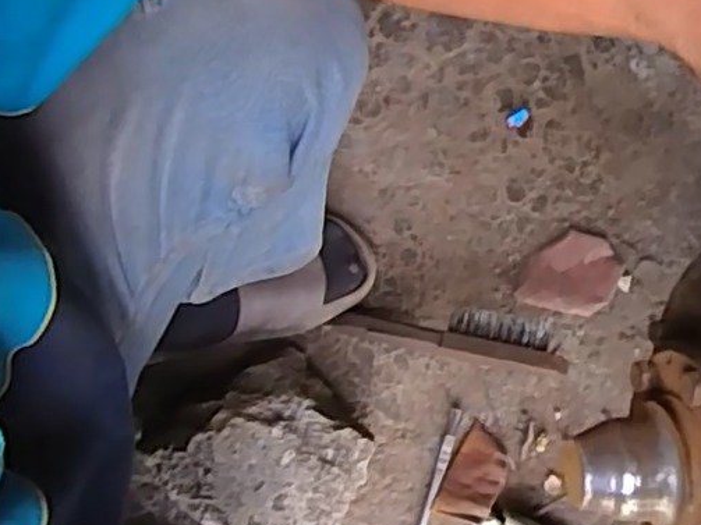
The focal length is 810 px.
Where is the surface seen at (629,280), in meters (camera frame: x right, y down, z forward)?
(0.292, 0.019, 0.839)

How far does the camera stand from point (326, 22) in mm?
383

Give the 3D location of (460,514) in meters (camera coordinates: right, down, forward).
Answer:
(0.104, 0.238, 0.759)

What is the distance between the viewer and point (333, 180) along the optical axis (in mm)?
859

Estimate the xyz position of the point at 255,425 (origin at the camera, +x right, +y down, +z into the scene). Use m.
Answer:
(-0.080, 0.137, 0.679)

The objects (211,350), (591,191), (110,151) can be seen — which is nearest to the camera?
(110,151)

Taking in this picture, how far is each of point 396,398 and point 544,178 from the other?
0.948 ft

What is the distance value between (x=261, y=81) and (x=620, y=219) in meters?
0.590

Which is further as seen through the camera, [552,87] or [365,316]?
[552,87]

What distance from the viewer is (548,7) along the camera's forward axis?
30.5 centimetres

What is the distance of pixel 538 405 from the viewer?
80.5 centimetres

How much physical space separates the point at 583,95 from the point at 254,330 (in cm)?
45.4

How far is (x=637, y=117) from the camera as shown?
35.26 inches

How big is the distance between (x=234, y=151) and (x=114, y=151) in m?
0.061

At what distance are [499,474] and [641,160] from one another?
1.238 feet

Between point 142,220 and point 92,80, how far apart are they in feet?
0.264

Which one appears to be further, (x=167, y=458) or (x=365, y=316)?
(x=365, y=316)

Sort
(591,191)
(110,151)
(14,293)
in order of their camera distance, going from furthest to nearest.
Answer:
(591,191), (110,151), (14,293)

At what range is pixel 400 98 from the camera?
0.881 m

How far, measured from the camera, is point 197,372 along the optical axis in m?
0.782

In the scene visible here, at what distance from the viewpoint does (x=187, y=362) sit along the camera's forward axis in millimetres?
777

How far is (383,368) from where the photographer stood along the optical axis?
0.806 meters
